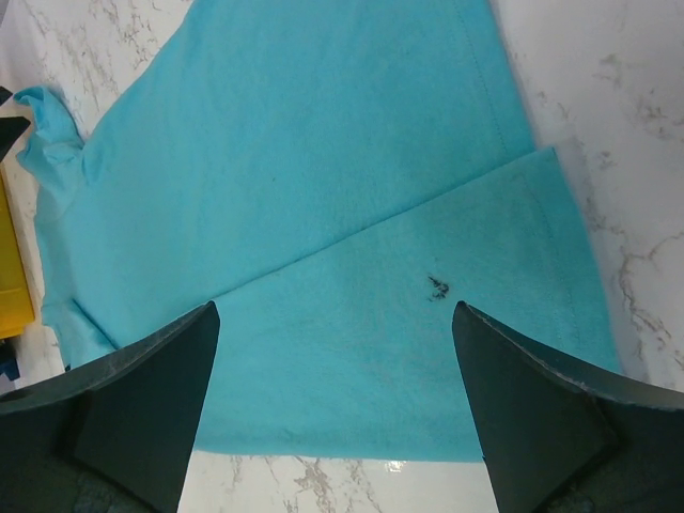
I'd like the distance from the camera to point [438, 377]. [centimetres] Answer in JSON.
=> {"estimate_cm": 21}
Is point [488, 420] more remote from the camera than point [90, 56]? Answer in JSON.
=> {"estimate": false}
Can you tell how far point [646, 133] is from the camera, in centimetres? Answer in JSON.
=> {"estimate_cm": 14}
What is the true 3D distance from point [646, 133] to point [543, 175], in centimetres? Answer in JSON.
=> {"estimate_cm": 4}
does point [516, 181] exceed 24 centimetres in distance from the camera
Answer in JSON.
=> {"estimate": false}
